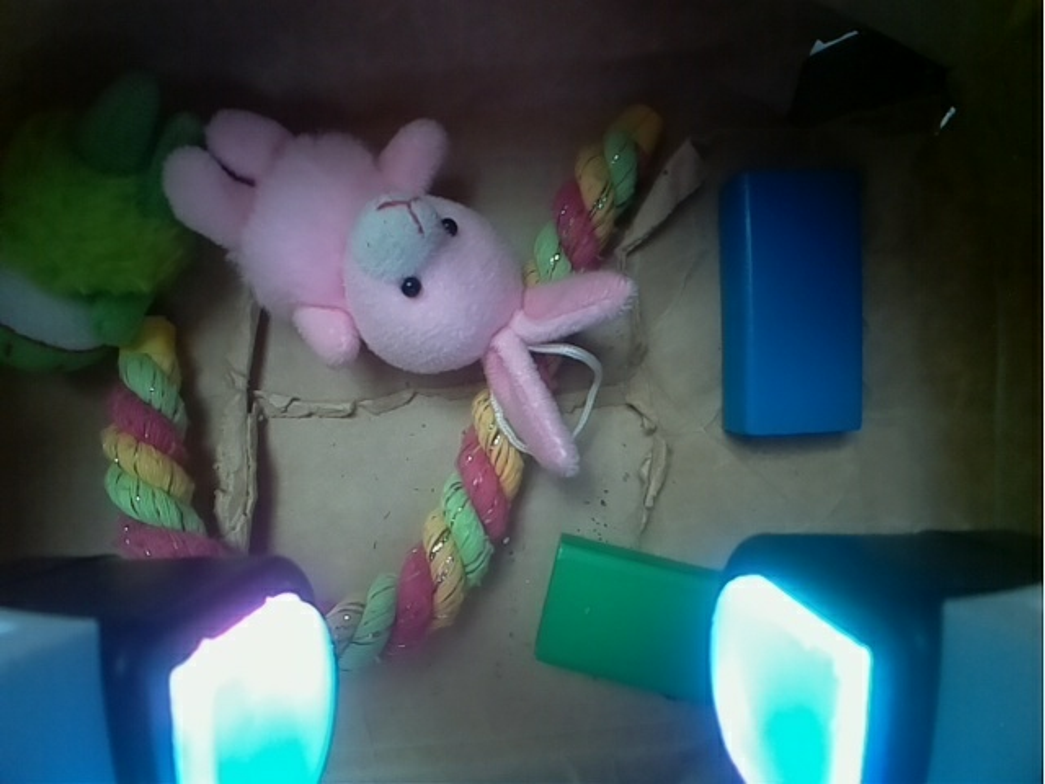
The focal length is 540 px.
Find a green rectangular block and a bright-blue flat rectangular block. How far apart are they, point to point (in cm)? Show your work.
Green rectangular block: at (629, 618), depth ≈ 13.9 cm
Bright-blue flat rectangular block: at (792, 301), depth ≈ 13.5 cm
Gap in the image plane ≈ 9.2 cm
Depth gap = 13.9 - 13.5 = 0.4 cm
Distance = √(gap in the image plane² + depth gap²) = √(9.2² + 0.4²) = 9.2 cm
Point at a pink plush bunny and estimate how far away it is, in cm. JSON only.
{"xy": [400, 270], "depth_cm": 11.6}
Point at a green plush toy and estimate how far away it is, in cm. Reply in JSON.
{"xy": [82, 214], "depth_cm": 12.0}
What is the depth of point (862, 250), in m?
0.143
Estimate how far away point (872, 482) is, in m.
0.147
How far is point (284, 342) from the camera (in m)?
0.158
